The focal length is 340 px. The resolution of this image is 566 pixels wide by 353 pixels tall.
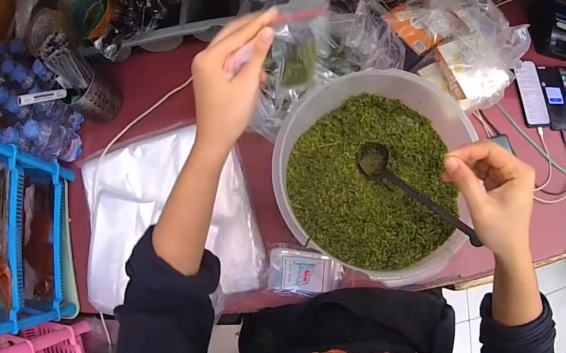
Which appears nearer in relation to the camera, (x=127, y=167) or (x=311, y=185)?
(x=311, y=185)

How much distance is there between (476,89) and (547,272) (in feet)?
4.608

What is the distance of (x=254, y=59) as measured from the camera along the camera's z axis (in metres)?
0.269

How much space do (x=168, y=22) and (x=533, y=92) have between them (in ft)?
2.683

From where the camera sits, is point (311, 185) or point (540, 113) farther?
point (540, 113)

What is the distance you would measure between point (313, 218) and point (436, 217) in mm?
156

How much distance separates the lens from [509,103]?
0.612m

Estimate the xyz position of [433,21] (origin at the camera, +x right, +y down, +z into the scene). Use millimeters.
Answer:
(280, -301, 561)

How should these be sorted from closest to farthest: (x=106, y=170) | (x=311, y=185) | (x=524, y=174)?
(x=524, y=174)
(x=311, y=185)
(x=106, y=170)

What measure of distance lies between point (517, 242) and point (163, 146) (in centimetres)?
57.0

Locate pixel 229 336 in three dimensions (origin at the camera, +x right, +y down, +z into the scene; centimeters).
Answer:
(-11.1, 29.9, 58.9)

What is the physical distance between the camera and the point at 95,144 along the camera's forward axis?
2.106 feet

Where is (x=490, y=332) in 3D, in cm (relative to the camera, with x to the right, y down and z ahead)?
(22.6, 18.4, 30.6)

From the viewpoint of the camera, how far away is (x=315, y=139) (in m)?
0.464

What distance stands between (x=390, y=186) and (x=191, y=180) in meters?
0.268

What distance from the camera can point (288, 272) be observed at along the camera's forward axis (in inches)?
22.73

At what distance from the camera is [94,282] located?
0.561 m

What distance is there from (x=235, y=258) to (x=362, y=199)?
25.8 centimetres

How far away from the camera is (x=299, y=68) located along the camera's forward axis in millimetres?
322

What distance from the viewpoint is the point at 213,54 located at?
0.266 meters

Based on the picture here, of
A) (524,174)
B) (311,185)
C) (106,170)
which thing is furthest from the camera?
(106,170)

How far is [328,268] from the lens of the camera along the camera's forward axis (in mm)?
573

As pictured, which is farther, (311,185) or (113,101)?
(113,101)
